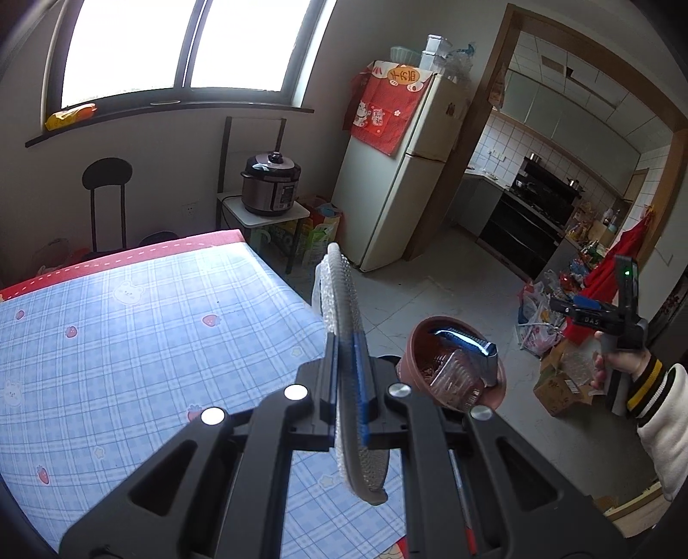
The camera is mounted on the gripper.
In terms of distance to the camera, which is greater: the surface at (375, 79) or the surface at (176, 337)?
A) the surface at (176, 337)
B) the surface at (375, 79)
B
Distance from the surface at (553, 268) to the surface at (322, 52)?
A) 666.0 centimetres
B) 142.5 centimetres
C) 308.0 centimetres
C
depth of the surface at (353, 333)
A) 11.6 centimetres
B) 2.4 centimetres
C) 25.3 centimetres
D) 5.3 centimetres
A
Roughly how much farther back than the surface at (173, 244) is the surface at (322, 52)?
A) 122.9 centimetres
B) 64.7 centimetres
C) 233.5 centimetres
B
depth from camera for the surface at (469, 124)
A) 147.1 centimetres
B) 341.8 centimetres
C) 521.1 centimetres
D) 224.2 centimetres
A
